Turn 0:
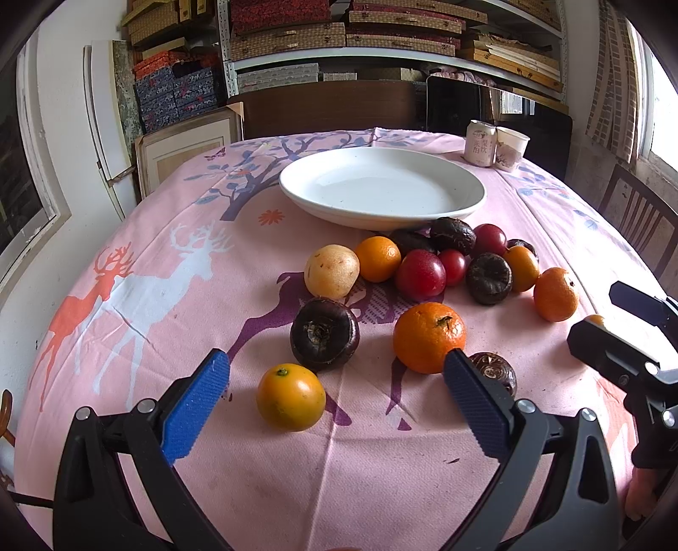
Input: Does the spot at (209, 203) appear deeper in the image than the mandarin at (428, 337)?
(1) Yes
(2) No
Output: 1
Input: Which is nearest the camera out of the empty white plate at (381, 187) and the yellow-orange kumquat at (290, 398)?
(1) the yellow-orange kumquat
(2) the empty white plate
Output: 1
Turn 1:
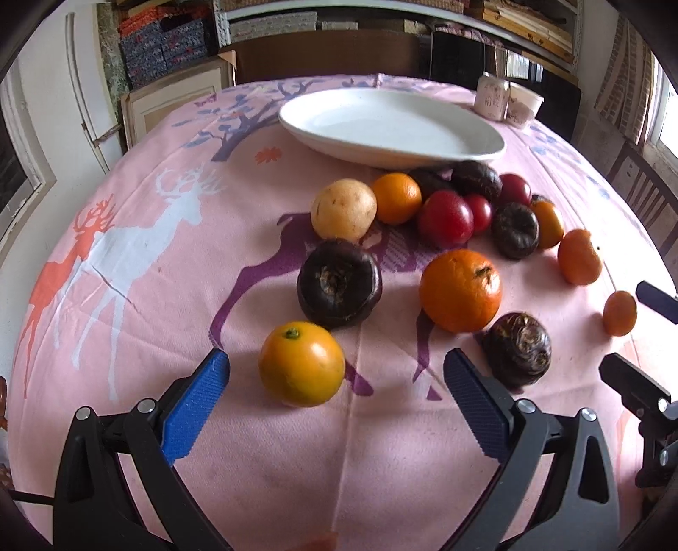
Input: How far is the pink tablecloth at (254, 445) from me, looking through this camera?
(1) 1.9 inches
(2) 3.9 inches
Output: 2
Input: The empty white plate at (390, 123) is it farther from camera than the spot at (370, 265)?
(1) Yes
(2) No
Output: 1
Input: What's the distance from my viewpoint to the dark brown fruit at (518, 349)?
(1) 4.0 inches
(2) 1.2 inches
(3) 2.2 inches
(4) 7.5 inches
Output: 1
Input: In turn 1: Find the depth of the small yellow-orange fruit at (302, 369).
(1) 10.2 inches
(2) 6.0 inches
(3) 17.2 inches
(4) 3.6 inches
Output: 4
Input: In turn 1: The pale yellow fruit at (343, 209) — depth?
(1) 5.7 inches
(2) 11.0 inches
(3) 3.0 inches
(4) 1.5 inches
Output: 1
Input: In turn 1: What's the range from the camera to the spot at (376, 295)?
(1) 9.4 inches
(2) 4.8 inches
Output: 2
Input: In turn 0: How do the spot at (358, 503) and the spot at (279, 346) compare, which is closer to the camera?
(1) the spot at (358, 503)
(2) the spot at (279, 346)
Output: 1
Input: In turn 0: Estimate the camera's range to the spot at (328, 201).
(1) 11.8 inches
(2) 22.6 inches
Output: 1
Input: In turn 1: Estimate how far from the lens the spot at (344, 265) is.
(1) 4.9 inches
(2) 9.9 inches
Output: 1
